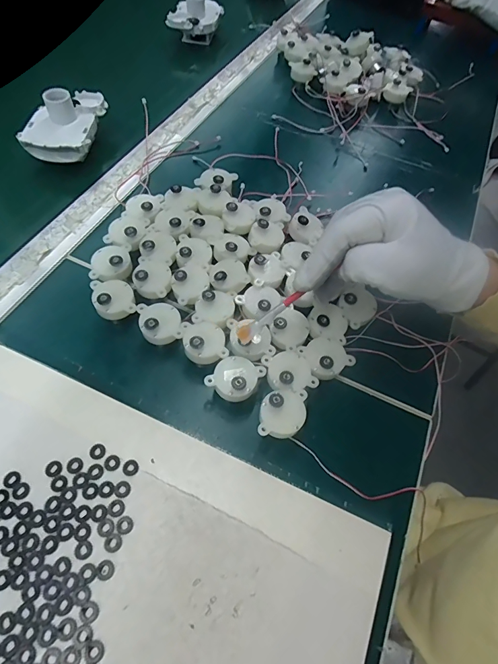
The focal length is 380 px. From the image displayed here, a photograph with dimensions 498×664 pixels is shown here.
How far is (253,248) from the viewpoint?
0.349m

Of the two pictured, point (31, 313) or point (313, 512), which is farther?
point (31, 313)

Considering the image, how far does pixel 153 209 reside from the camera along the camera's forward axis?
1.188ft

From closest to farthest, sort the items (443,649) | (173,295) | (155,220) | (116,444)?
(443,649)
(116,444)
(173,295)
(155,220)

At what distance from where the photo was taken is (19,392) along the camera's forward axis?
28.6cm

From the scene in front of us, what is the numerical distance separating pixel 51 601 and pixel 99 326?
19.2 centimetres

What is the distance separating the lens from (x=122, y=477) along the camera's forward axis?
0.861 feet

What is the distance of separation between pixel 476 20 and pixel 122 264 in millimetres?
698

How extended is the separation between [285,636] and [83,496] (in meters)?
0.152

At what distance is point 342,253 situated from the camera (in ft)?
0.843

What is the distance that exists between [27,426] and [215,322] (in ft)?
0.506

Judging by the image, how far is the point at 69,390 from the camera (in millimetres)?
291

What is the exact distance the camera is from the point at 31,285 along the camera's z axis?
340mm

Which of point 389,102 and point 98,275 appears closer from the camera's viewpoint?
point 98,275

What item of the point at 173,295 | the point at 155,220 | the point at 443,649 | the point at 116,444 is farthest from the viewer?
the point at 155,220

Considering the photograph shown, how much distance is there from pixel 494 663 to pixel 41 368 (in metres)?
0.330

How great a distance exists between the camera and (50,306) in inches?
13.03

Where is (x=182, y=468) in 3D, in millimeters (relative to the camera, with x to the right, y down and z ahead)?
(-47, 96, 269)

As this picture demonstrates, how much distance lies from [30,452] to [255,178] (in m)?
0.341

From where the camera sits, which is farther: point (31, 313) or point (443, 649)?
point (31, 313)

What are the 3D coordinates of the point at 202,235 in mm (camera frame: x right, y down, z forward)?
(-42, -88, 350)

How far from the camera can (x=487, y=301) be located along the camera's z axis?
0.927 feet

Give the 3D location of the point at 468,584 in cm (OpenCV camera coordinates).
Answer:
(12.7, 14.7, 22.2)
